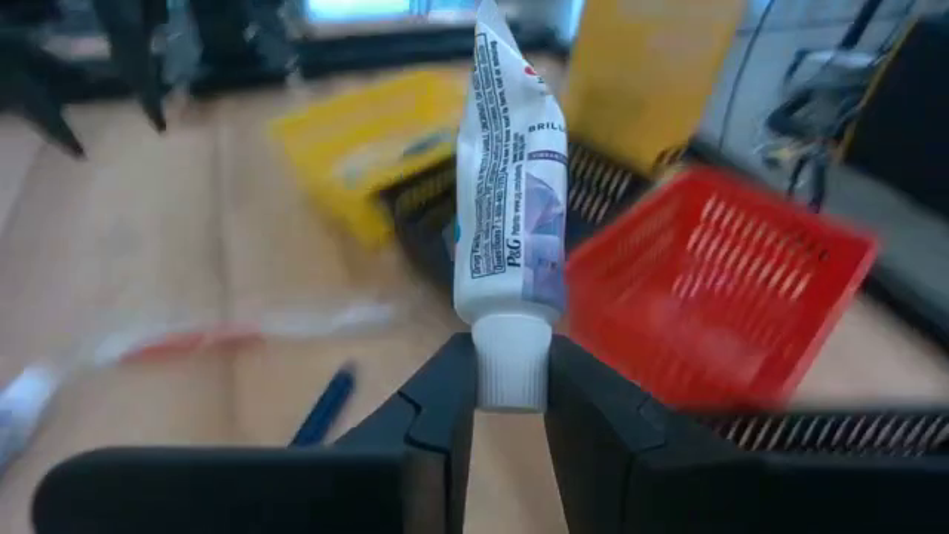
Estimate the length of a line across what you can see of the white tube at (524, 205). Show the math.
True size ≈ 2.5 cm
Endpoints: (458, 204), (563, 206)
Apparent size = √((563 - 458)² + (206 - 204)²) = 105 px
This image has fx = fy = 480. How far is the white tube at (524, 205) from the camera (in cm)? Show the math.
Distance = focal length × true size / apparent size = 480 × 2.5 / 105 = 11.4 cm
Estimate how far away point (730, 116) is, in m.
2.31
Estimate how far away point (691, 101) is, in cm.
32.8
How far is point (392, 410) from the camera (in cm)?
6.9
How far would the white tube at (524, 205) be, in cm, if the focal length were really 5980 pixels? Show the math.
Distance = focal length × true size / apparent size = 5980 × 2.5 / 105 = 142.4 cm
